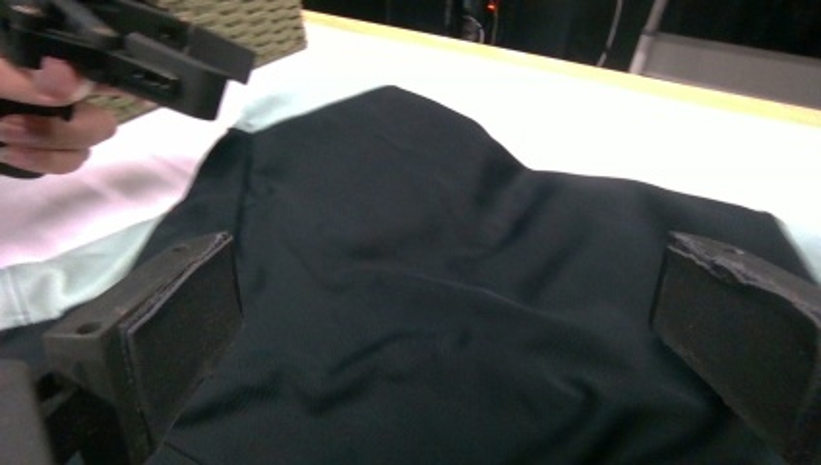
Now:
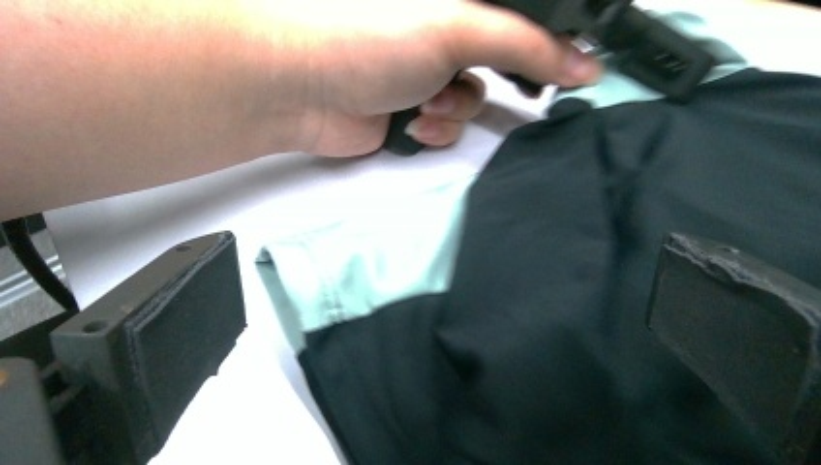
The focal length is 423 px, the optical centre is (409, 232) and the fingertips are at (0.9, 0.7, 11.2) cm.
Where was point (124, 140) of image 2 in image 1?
out of view
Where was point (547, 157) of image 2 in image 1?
[214, 179]
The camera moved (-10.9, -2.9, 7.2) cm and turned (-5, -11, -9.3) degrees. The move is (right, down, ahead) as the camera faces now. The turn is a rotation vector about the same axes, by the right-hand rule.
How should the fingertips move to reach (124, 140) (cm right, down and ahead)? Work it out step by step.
In image 1: out of view, so can't triangulate
Depth ≈ 16.2 cm
Right of the camera = (x - centre x) × depth / focal length = (124 - 409) × 16.2 / 423 = -10.9 cm
Down from the camera = (y - centre y) × depth / focal length = (140 - 232) × 16.2 / 423 = -3.5 cm
From the fingertips = (right, down, depth) - fingertips = (-10.9, -3.5, 16.2) - (0.9, 0.7, 11.2) = (-11.8, -4.2, 5.0) cm
Would closing now pinch that exact spot? no
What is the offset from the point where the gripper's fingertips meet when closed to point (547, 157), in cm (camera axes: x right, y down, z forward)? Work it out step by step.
In image 1: (214, 179)
Lens distortion: small
Without the rotation = (214, 179) rotated by (5, 11, 9.3) degrees = (316, 122)
Shift in x = 316 - 547 = -231 px
Pixels from centre = 316 - 409 = -93 px
Depth = (focal length × move right - pixels from centre × move ahead) / shift = (423 × (-10.9) - (-93) × 7.2) / (-231) = (-4610.7 - (-669.6)) / (-231) = -3941.1 / (-231) = 17.1 cm
Right of the camera = (x - centre x) × depth / focal length = (547 - 409) × 17.1 / 423 = 5.6 cm
Down from the camera = (y - centre y) × depth / focal length = (157 - 232) × 17.1 / 423 = -3.0 cm
From the fingertips = (right, down, depth) - fingertips = (5.6, -3.0, 17.1) - (0.9, 0.7, 11.2) = (4.7, -3.7, 5.9) cm
Would closing now pinch that exact spot? no
